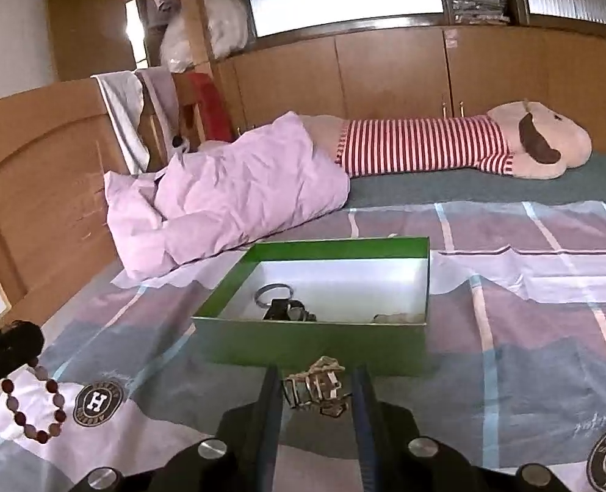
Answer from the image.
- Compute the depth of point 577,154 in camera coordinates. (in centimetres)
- 87.7 centimetres
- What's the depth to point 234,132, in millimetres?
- 1404 millimetres
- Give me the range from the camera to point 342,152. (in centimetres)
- 110.1 centimetres
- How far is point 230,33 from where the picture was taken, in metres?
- 1.232 metres
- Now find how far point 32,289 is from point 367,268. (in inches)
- 23.8 inches
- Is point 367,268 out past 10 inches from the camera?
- yes
